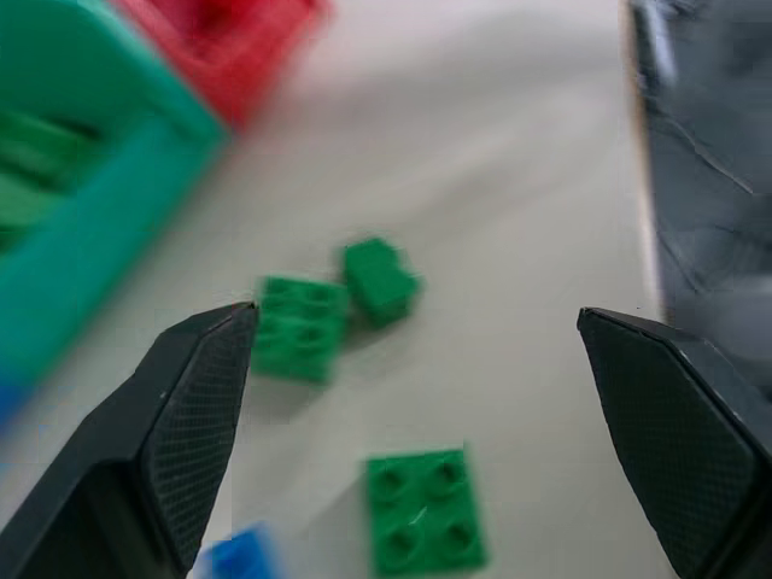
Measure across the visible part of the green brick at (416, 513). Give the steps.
Real size ≈ 3.0 cm
Endpoints: (371, 518), (476, 507)
Apparent size = √((476 - 371)² + (518 - 507)²) = 106 px
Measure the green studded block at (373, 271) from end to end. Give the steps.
Real size ≈ 3.5 cm
Endpoints: (355, 244), (403, 316)
Apparent size = √((403 - 355)² + (316 - 244)²) = 87 px
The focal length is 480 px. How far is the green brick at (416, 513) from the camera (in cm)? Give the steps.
Depth = focal length · real size / apparent size = 480 · 3.0 / 106 = 13.6 cm
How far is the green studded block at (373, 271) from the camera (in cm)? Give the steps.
Depth = focal length · real size / apparent size = 480 · 3.5 / 87 = 19.3 cm
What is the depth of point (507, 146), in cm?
23.1
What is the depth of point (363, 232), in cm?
20.1
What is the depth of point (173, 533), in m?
0.063
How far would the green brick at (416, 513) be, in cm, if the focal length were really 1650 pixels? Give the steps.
Depth = focal length · real size / apparent size = 1650 · 3.0 / 106 = 46.7 cm
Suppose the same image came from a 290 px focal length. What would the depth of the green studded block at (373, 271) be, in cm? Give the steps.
Depth = focal length · real size / apparent size = 290 · 3.5 / 87 = 11.7 cm
